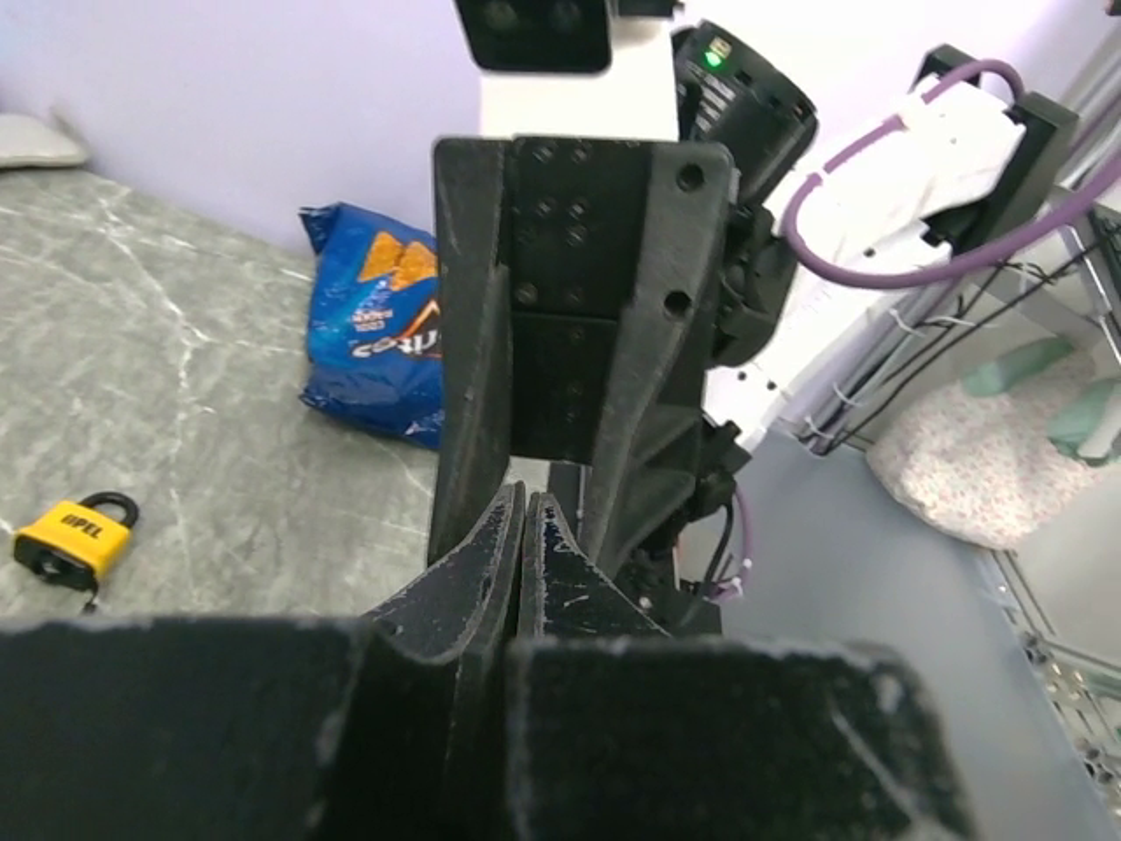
Query: The yellow padlock: how wide? Report lengths in mm.
Result: 47 millimetres
Query: Depth to the yellow padlock, please. Report lengths in mm.
Result: 388 millimetres
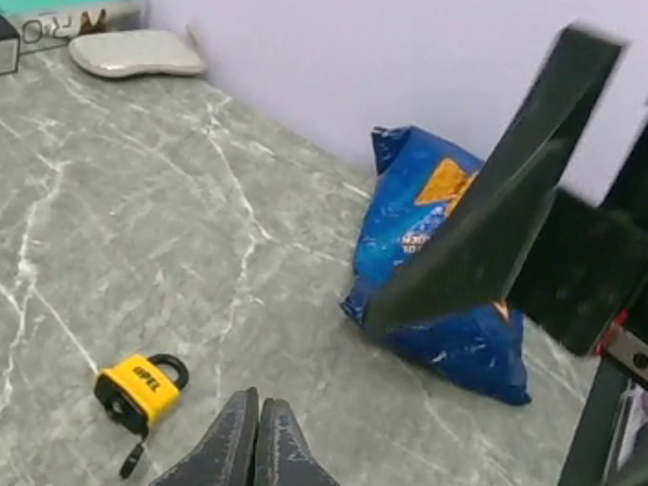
Query: The padlock: how wide? Report lengths in mm.
Result: 47 millimetres
Query: Depth to the padlock, please. Report lengths in mm.
Result: 476 millimetres
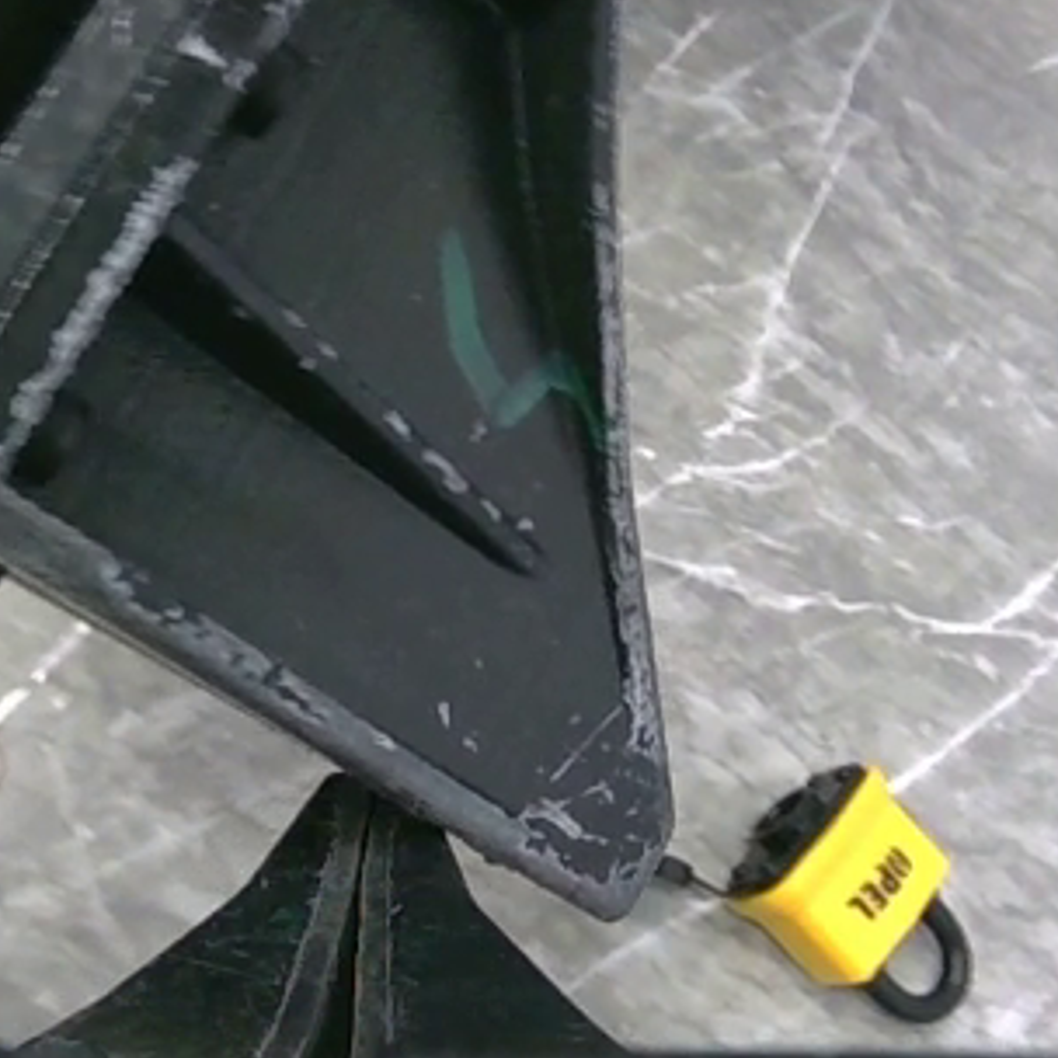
Query: Depth to the yellow padlock, please. Report lengths in mm.
Result: 336 millimetres
